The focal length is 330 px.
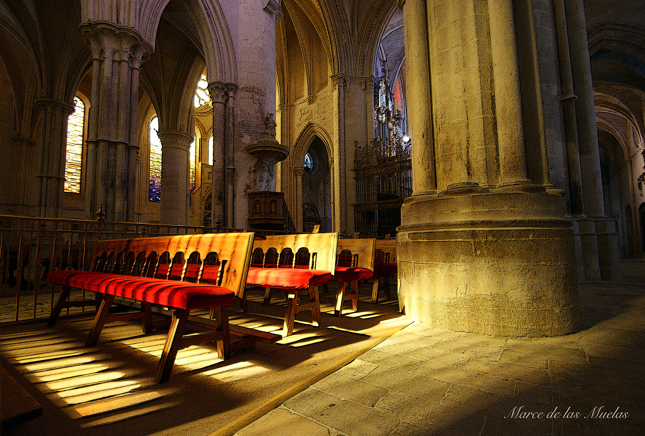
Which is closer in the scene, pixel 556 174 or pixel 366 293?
pixel 556 174

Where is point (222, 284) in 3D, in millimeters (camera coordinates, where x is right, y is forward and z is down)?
(-683, 2225, 452)

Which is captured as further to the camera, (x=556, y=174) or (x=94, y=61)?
(x=94, y=61)

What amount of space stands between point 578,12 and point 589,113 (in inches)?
81.3

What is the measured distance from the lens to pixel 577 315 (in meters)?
2.79

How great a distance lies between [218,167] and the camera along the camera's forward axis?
9719mm

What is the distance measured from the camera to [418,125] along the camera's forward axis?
144 inches

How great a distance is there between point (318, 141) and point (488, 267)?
1953 centimetres

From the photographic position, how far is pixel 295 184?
1759 cm

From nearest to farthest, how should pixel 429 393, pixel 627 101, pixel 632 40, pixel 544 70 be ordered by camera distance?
pixel 429 393 < pixel 544 70 < pixel 632 40 < pixel 627 101

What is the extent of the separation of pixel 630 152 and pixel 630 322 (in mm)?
23554

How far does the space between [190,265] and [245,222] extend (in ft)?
18.0

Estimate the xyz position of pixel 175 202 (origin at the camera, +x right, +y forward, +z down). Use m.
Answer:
(-6.15, 13.70, -0.67)

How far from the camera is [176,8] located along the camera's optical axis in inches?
466

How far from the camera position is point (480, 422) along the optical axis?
1.38m

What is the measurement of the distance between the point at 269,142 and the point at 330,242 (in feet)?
21.1

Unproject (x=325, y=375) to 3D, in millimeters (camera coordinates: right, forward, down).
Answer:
(16, 1881, 904)

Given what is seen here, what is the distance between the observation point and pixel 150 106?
18.5 meters

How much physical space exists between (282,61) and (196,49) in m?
5.62

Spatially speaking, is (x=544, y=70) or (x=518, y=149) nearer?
(x=518, y=149)

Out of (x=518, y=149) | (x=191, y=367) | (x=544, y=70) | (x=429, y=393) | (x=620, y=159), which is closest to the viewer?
(x=429, y=393)

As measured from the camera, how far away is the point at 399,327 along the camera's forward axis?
9.86ft

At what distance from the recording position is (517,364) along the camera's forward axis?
204 cm
